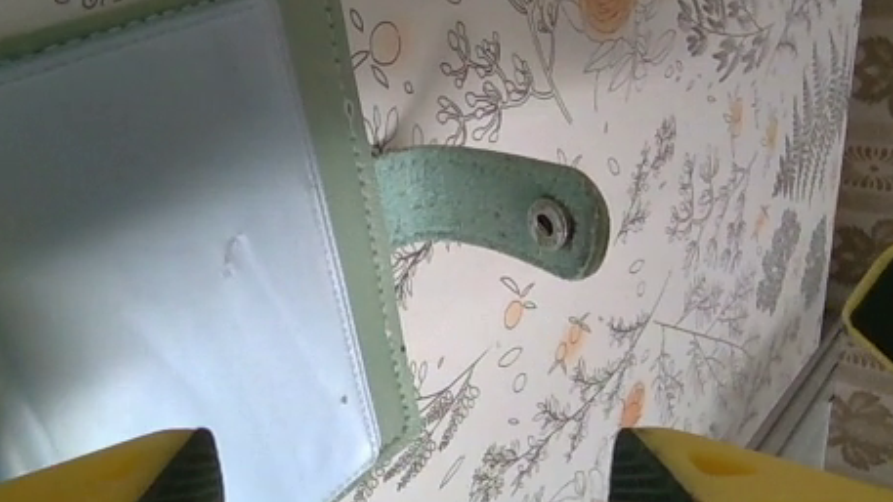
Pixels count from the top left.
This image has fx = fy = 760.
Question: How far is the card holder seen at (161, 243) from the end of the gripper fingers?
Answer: 2.1 inches

